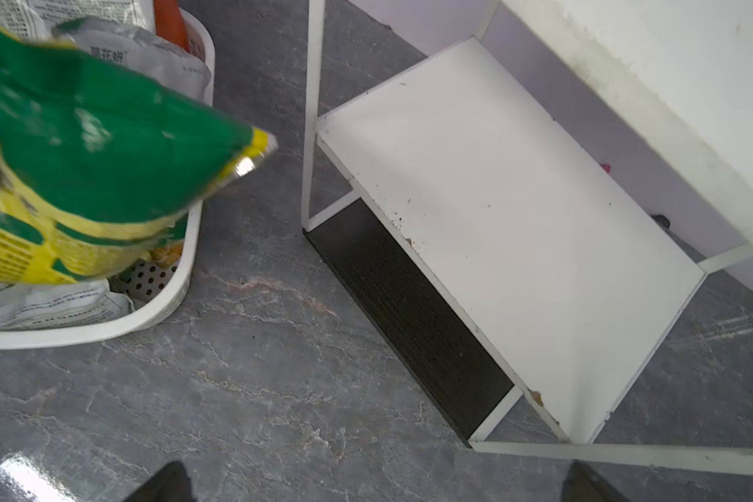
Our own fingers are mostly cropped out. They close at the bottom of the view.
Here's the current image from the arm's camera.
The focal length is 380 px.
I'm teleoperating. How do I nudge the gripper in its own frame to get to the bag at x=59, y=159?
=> 0.091 m to the left, 0.065 m up, 0.048 m forward
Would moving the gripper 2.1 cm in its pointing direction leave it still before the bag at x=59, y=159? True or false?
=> True
